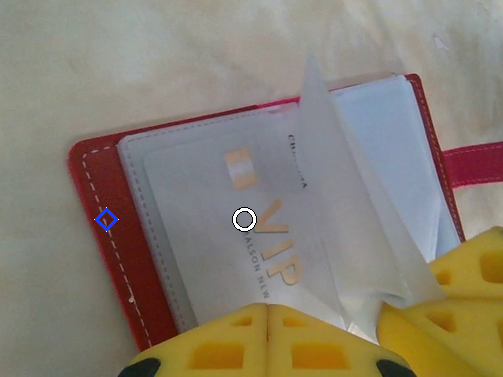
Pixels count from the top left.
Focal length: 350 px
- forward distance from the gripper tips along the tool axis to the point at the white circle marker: 23 mm
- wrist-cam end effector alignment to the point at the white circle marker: left by 7 mm and up by 19 mm
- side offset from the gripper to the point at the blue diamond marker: left by 40 mm
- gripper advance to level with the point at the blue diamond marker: 5 mm
